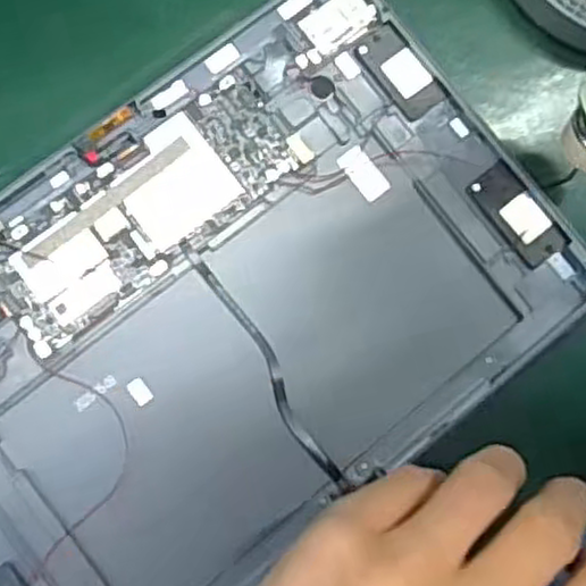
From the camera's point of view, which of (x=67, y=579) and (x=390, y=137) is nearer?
(x=67, y=579)

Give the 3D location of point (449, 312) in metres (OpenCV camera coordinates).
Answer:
(0.058, 0.007, 0.313)

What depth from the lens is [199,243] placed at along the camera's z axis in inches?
11.73

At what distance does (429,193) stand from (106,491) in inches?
6.37

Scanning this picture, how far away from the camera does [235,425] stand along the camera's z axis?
0.975 ft

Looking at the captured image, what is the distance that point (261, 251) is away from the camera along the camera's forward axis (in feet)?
0.995

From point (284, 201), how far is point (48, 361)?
0.341 feet

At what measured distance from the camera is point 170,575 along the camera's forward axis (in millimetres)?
289

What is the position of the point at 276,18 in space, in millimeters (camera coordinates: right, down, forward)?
(-7, -107, 312)

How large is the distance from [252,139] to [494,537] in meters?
0.159

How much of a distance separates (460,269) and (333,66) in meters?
0.092

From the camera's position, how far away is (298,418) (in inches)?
11.80

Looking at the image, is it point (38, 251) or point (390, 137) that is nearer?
point (38, 251)

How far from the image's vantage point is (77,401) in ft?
0.940

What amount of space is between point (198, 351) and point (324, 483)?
0.211 ft

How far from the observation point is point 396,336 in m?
0.310

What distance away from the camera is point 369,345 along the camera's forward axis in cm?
30.8

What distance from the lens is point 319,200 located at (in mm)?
309

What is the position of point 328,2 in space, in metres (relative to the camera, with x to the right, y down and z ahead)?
(0.014, -0.114, 0.314)

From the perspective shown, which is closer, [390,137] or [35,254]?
[35,254]
